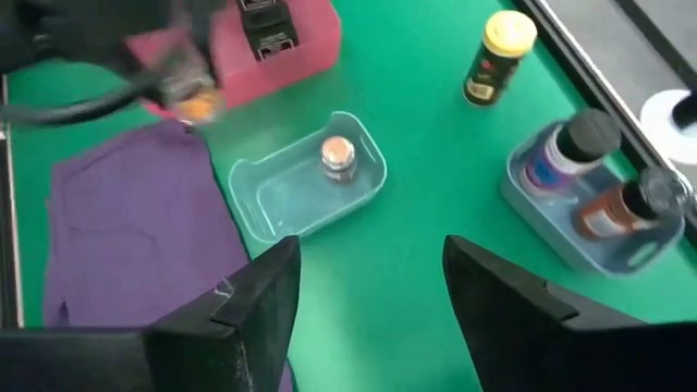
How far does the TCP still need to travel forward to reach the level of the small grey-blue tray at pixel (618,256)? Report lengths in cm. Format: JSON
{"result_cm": 22.4}
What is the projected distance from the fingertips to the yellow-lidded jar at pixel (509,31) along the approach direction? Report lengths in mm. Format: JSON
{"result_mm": 291}
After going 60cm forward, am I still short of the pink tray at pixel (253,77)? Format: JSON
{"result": false}
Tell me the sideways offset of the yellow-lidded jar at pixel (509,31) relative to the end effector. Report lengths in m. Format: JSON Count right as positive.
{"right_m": 0.151}
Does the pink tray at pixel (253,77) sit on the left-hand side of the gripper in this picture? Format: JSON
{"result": true}
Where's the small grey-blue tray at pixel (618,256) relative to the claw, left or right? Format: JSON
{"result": "right"}
